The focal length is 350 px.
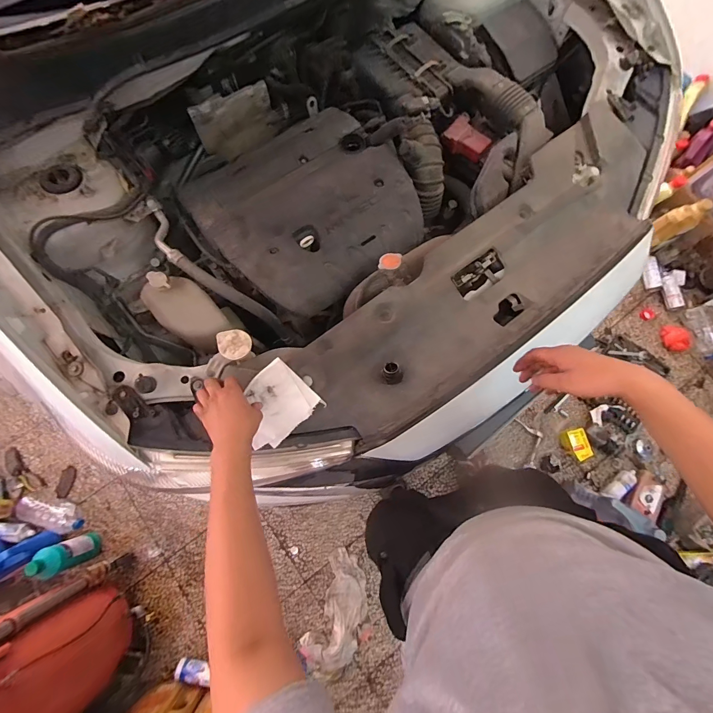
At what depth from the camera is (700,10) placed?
142.5 cm

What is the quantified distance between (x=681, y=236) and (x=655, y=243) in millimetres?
97

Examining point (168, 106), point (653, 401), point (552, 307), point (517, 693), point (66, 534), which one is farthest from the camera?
point (66, 534)

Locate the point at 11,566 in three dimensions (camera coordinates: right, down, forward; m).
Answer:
(-1.063, 0.647, 1.063)

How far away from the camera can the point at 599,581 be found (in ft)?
1.00

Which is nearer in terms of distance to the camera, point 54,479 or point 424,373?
point 424,373

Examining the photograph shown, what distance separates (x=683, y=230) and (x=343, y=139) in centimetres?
162.2

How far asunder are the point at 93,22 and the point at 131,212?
300 millimetres

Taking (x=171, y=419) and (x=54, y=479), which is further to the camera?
(x=54, y=479)

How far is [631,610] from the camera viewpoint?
0.26 meters

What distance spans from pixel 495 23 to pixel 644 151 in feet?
1.61

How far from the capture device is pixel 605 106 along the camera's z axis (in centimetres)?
80.6

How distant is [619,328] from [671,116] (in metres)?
1.04

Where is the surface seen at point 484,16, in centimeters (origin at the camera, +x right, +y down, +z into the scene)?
(32.3, -85.6, 87.0)

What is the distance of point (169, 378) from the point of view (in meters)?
0.62

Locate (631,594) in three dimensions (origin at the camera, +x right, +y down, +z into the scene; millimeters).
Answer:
(223, 193, 280)

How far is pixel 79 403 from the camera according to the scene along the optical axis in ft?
1.75

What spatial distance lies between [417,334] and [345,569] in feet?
3.54

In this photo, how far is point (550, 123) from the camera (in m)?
1.05

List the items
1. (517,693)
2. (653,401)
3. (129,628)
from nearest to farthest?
(517,693) < (653,401) < (129,628)

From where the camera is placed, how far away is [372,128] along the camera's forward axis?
838 mm

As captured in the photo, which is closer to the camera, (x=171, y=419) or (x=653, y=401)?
(x=653, y=401)

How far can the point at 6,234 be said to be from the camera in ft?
2.05
